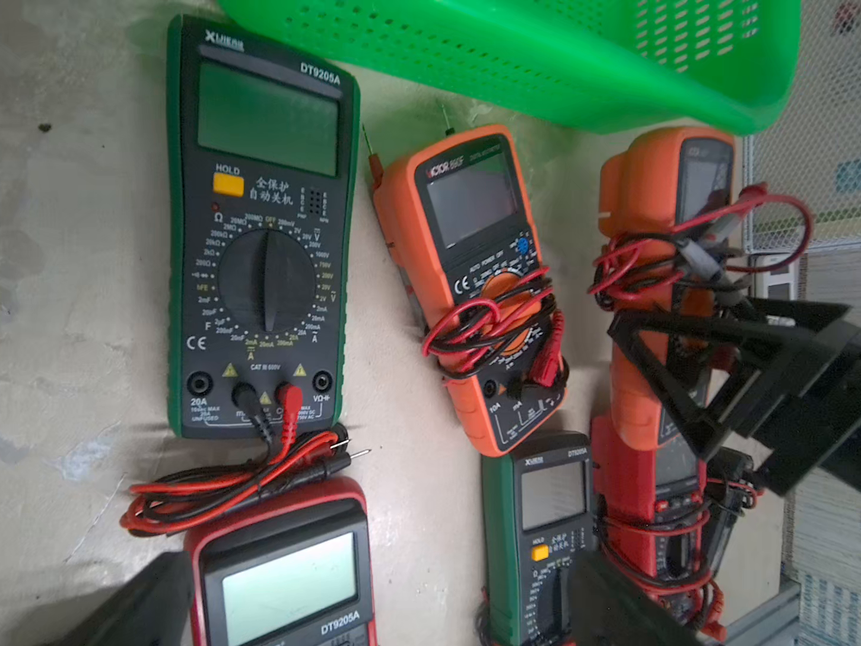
(1) Of two statements, 'the green basket at 600,65 is left of the centre' and 'the green basket at 600,65 is right of the centre', which is false, the first or the second?
Solution: the first
(2) Between saying the green basket at 600,65 is on the photo's right and saying it is on the photo's left, which is the mistake, the first or the second?
Solution: the second
